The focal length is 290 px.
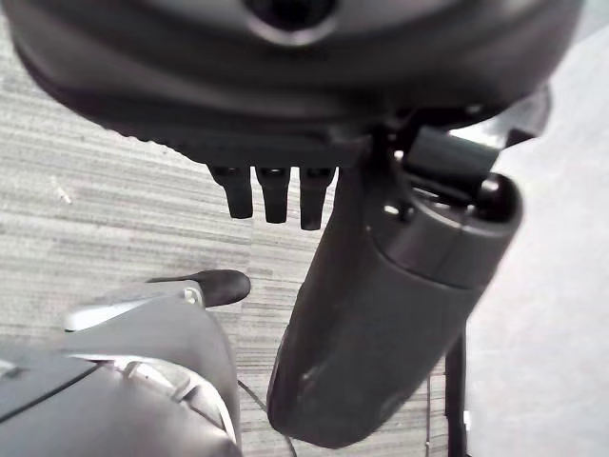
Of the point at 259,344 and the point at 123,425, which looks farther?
the point at 259,344

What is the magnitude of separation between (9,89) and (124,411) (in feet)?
2.135

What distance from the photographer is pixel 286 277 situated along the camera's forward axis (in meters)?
0.621

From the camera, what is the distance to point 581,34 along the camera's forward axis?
1.815 ft

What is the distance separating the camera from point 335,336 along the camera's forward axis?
66 millimetres

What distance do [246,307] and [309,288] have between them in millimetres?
533

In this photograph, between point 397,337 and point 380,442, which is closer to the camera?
point 397,337

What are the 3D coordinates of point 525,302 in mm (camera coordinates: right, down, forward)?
(475, 139, 623)

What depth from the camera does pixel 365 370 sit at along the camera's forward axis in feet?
0.224

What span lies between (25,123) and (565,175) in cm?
102.6

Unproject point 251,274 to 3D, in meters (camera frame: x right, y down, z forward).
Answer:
(-0.111, 0.075, 0.592)

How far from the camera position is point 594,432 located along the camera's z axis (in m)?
0.480

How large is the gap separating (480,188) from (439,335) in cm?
3.1

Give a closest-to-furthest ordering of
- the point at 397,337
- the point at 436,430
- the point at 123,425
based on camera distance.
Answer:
the point at 397,337, the point at 123,425, the point at 436,430

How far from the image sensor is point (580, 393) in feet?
1.675

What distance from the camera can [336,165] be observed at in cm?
7.1

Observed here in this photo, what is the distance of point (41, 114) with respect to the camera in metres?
0.497

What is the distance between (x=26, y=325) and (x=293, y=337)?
58.3cm

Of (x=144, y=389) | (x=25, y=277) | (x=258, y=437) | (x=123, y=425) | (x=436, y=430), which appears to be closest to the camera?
(x=123, y=425)

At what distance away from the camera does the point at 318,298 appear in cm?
7.0

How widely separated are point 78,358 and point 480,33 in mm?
198

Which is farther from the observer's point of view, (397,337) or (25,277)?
(25,277)

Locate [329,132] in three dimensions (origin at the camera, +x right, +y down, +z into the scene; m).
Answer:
(0.005, -0.020, 0.055)
